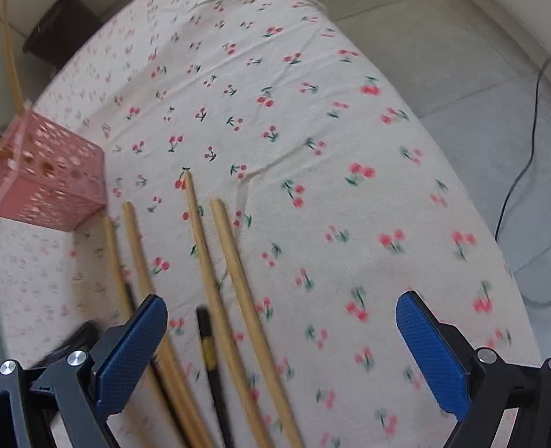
depth from camera for the surface at (280, 356)
15.9 cm.
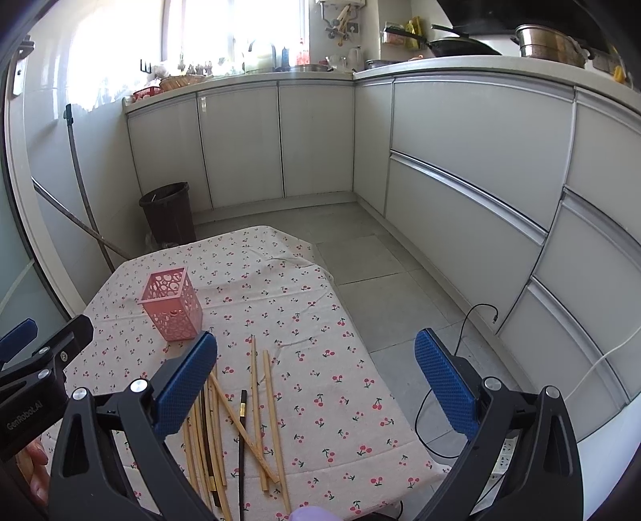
depth from camera for the surface at (121, 320)
38.5 cm.
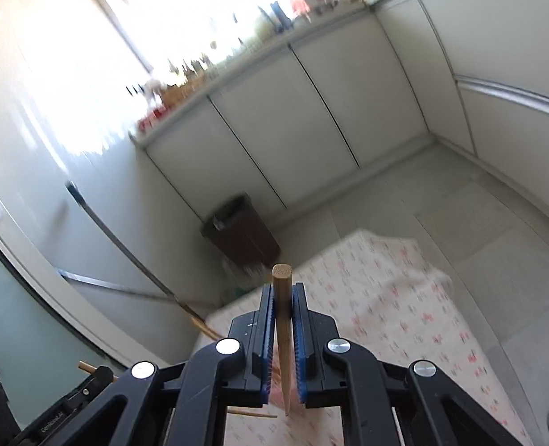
depth from camera for the surface at (302, 138)
115.4 cm.
